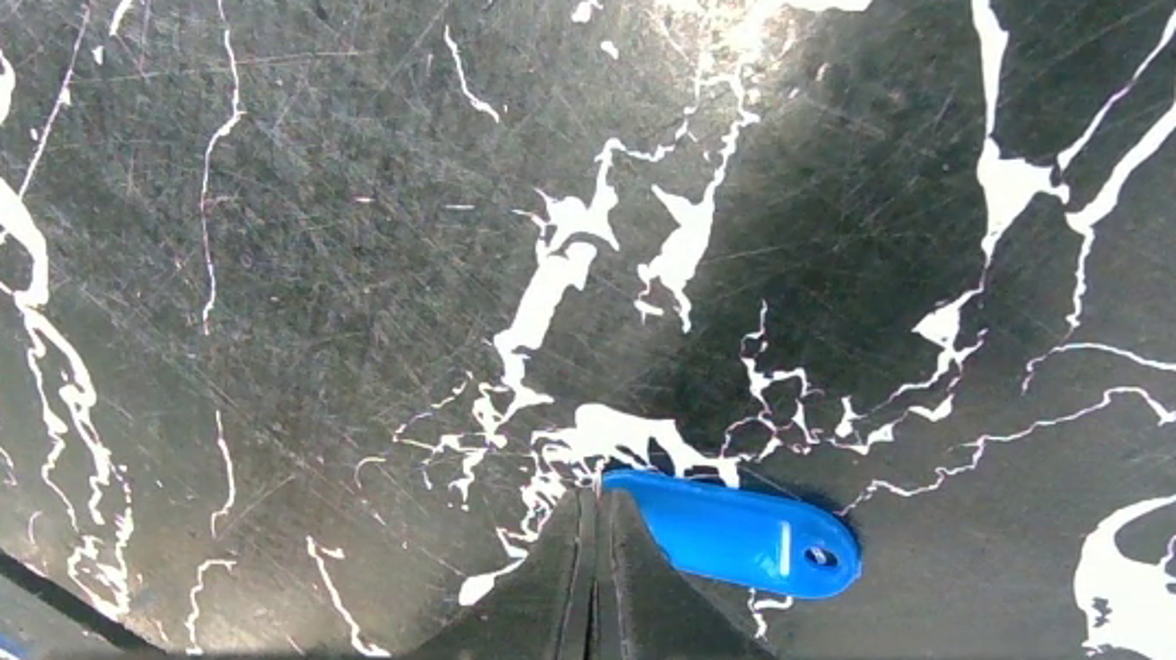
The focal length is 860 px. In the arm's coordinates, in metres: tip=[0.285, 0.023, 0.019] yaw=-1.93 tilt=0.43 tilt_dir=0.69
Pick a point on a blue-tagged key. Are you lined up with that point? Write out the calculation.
Blue-tagged key: pixel (759, 540)
Spot straight below the gripper: (614, 481)
Offset right in the image ≈ 0.028 m
Offset up in the image ≈ -0.001 m
Image right, in the arm's axes = (cos(yaw), sin(yaw)) = (cos(-1.93), sin(-1.93)) = (-0.352, -0.936)
Image up, in the arm's axes = (-sin(yaw), cos(yaw)) = (0.936, -0.352)
Move = offset right × image right + offset up × image up = 0.028 × (-0.352, -0.936) + (-0.001) × (0.936, -0.352) = (-0.011, -0.026) m
Goal = tip + move = (0.285, 0.023) + (-0.011, -0.026) = (0.274, -0.003) m
Length of the move = √((-0.011)² + (-0.026)²) = 0.028 m
Lined up (within 0.02 m)? 0.028 ≥ 0.02, so no
